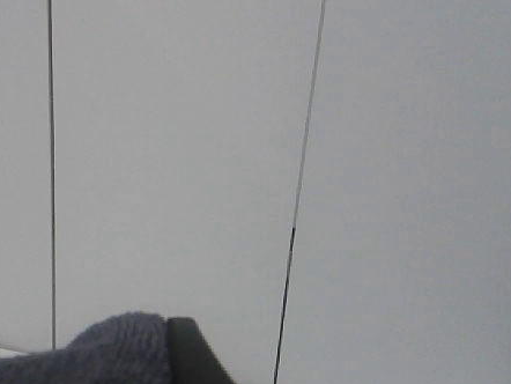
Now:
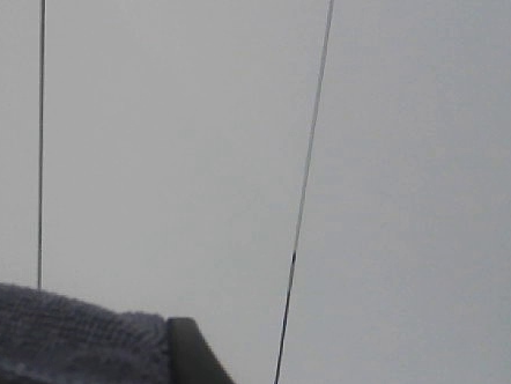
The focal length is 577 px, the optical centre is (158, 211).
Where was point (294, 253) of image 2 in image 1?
[291, 248]
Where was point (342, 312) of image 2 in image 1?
[337, 302]
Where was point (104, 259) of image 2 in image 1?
[115, 255]
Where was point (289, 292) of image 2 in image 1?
[287, 283]
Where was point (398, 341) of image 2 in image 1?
[389, 328]
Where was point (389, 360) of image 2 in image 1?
[381, 345]
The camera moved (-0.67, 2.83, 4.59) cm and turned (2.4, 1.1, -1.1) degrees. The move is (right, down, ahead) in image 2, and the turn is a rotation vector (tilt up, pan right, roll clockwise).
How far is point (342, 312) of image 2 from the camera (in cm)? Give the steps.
Match in image 1: (337, 302)
Lens distortion: small
Without the rotation = (337, 302) rotated by (-2.4, -1.1, 1.1) degrees = (324, 330)
Shift in x = 324 − 342 = -18 px
Pixels from centre = 324 − 158 = 166 px
Depth = (focal length × move right − pixels from centre × move ahead) / shift = (577 × (-0.67) − 166 × 4.59) / (-18) = (-386.59 − 761.94) / (-18) = -1148.53 / (-18) = 63.8 cm
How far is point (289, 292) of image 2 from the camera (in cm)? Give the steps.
Match in image 1: (287, 283)
Lens distortion: small
Without the rotation = (287, 283) rotated by (-2.4, -1.1, 1.1) degrees = (275, 310)
Shift in y = 310 − 292 = 18 px
Pixels from centre = 310 − 211 = 99 px
Depth = (focal length × move down − pixels from centre × move ahead) / shift = (577 × 2.83 − 99 × 4.59) / 18 = (1632.91 − 454.41) / 18 = 1178.5 / 18 = 65.5 cm
